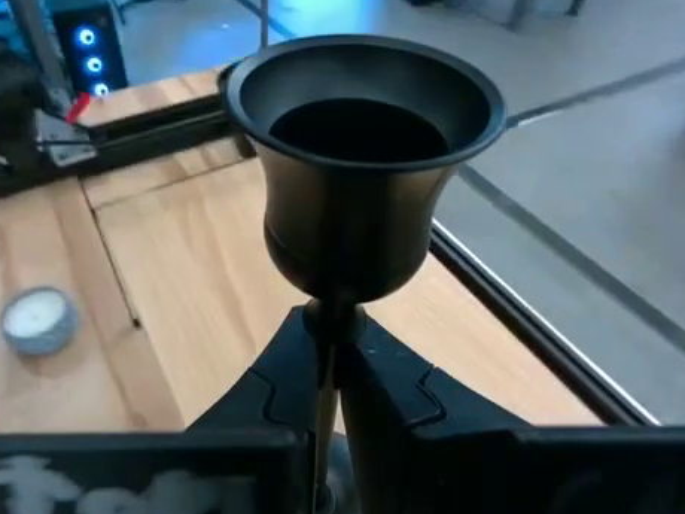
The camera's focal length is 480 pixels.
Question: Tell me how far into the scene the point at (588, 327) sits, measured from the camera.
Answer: 1.57 metres.

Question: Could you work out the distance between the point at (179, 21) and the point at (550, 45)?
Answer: 2.17 metres.

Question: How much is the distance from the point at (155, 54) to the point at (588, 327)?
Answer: 2.35 metres.

